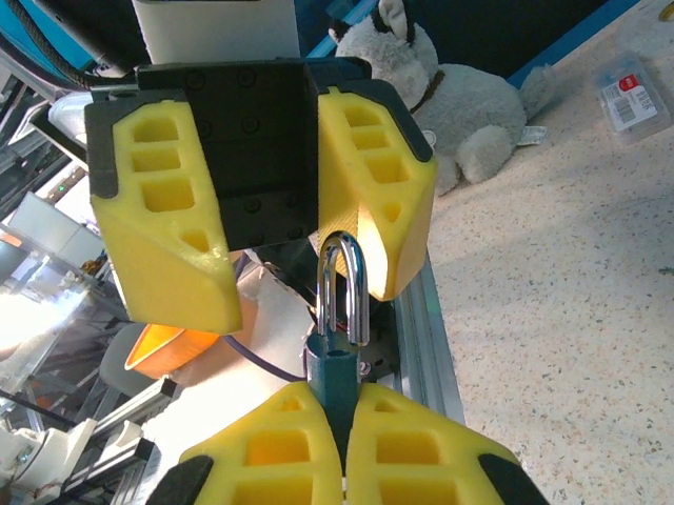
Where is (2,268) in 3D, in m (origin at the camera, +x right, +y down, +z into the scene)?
(-2.379, 0.086, 2.888)

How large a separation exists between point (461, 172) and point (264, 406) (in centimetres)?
47.0

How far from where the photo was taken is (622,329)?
27.5 centimetres

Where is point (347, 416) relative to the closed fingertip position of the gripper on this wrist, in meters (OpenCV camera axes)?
(0.000, -0.004, -0.015)

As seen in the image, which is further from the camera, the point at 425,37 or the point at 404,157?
the point at 425,37

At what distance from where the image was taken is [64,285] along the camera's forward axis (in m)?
3.108

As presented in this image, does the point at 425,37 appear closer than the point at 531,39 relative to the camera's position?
Yes

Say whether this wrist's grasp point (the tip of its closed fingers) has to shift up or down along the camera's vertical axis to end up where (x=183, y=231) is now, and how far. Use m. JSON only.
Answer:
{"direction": "up", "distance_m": 0.040}

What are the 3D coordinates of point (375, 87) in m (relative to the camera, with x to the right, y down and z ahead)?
(0.012, -0.053, 0.130)

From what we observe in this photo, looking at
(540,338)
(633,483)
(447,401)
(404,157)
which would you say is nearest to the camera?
(404,157)

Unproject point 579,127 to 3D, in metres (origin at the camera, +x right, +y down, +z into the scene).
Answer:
(0.251, -0.134, 0.424)

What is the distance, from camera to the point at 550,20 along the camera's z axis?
0.569 m

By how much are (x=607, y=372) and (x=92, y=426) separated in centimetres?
95.4

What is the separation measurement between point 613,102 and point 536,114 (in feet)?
0.357

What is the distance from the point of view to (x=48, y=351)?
2764 mm

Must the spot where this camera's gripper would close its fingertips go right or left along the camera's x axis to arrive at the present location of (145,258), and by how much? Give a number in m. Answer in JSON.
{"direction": "left", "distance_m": 0.041}

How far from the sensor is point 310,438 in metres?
0.070

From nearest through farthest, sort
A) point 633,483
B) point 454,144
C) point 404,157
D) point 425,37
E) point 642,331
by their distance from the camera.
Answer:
1. point 404,157
2. point 633,483
3. point 642,331
4. point 425,37
5. point 454,144

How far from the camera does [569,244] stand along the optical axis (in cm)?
34.7

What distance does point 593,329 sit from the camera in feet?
0.949

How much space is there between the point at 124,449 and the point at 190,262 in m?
0.759

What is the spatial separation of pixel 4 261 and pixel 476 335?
11.804 ft

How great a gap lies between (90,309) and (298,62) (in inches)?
152.17

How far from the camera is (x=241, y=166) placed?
14.8cm

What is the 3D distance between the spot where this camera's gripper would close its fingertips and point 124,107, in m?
0.095

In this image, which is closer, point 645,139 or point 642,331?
point 642,331

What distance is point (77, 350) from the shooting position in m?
3.360
